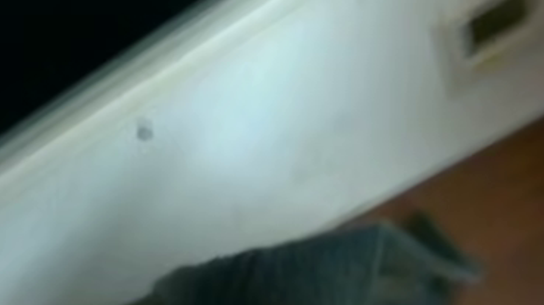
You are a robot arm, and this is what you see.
Now determine: the surface at column 370, row 177 or the surface at column 71, row 214, which is farther from the camera?
Options: the surface at column 71, row 214 | the surface at column 370, row 177

the surface at column 370, row 177

Estimate the true distance between the surface at column 95, row 11 and the surface at column 457, row 123.
Options: 24 cm | 50 cm

50 cm

I wonder if the surface at column 469, row 204 is further away from the camera than the surface at column 95, row 11.
Options: Yes | No

Yes

Please determine how far apart the surface at column 71, row 214 and the surface at column 370, row 177 are.
Options: 81 cm | 41 cm

41 cm

checking depth order, the surface at column 457, row 123 or the surface at column 457, row 11 nearer the camera?
Options: the surface at column 457, row 123 | the surface at column 457, row 11

the surface at column 457, row 11

